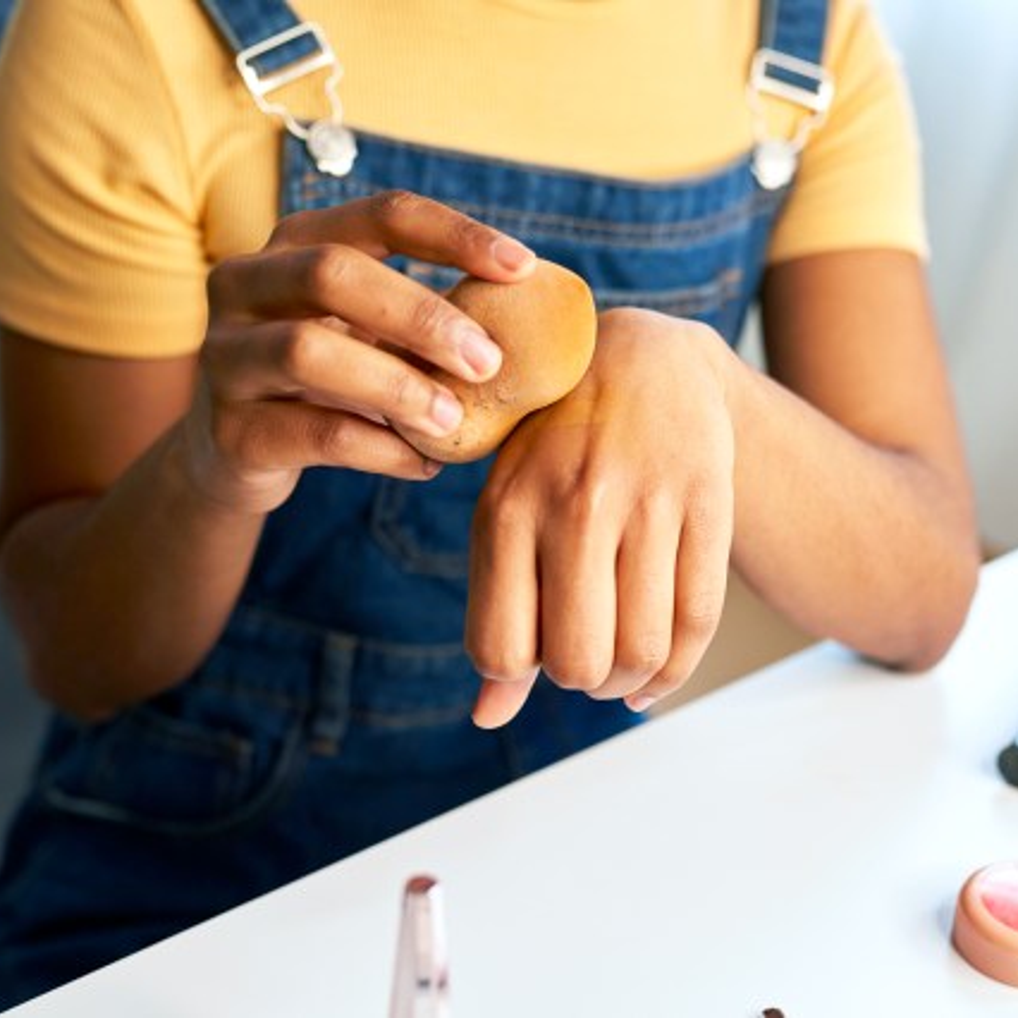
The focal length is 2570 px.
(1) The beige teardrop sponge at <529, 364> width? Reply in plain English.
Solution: A grasp on the beige teardrop sponge at <529, 364> requires a jaw opening of about 1.5 inches.
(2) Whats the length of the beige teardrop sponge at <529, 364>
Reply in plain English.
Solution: Along its longest axis, the beige teardrop sponge at <529, 364> measures 2.2 inches.
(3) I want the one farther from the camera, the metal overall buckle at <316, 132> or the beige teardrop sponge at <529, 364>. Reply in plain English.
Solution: Seen from the camera, of the metal overall buckle at <316, 132> and the beige teardrop sponge at <529, 364> the further one is the metal overall buckle.
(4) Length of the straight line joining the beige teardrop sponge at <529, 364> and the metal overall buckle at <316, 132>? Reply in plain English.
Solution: The vector from the beige teardrop sponge at <529, 364> to the metal overall buckle at <316, 132> has a length of 8.7 inches.
